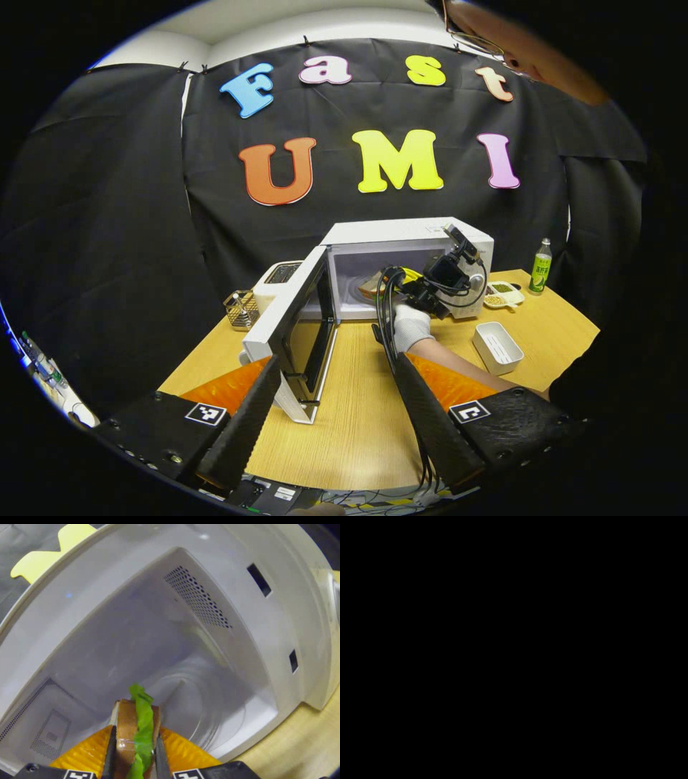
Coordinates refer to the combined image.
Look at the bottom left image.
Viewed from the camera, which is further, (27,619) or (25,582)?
(25,582)

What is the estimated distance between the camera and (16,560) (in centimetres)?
31.3

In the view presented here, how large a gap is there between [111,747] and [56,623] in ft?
0.30

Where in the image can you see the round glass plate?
(211,705)

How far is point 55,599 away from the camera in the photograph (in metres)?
0.06

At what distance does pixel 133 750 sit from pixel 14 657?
0.10 meters

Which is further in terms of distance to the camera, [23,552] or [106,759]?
[23,552]

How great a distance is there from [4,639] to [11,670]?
0.02m

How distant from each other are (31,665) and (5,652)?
2.0 cm

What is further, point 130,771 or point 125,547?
point 130,771

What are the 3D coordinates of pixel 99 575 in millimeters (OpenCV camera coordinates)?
(-30, -41, 67)

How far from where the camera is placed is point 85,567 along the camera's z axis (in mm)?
63

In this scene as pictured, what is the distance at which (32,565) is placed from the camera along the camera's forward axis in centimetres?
34.2

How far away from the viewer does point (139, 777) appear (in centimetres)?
8.3

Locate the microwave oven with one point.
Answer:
(127, 642)

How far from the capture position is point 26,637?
6.4cm

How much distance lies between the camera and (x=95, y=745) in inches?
3.39

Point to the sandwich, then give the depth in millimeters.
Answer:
[135, 736], 100 millimeters

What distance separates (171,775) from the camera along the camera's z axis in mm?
62

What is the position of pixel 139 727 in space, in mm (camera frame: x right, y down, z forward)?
(-19, 61, 106)
